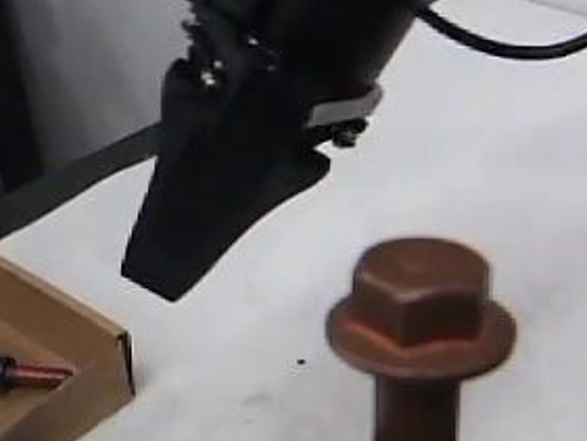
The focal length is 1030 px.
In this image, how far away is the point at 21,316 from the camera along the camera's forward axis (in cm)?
56.3

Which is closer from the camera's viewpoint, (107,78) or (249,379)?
(249,379)

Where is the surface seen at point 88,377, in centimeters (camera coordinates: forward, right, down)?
(49.0, -9.4, 7.3)

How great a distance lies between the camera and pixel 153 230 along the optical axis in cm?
32.8

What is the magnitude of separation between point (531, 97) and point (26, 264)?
1.232 ft

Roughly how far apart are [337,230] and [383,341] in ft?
1.72

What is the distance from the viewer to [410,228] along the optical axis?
2.056 feet

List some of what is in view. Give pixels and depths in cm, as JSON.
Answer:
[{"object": "upright copper-coloured hex-head bolt", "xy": [418, 421], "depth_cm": 10.8}]

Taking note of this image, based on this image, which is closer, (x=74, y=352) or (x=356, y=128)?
(x=356, y=128)

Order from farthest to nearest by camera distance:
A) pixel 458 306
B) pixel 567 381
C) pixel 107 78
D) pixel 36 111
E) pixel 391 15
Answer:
pixel 36 111
pixel 107 78
pixel 567 381
pixel 391 15
pixel 458 306

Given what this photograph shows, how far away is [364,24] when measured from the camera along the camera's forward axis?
0.999 feet

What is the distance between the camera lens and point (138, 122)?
4.841 ft

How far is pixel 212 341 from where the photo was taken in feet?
1.81

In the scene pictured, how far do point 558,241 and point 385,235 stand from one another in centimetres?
10.4

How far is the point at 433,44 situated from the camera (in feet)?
2.77

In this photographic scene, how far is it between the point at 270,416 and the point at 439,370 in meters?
0.41

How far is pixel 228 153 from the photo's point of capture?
0.31 meters

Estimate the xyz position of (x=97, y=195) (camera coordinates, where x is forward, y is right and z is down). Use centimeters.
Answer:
(68.4, -12.5, -1.6)
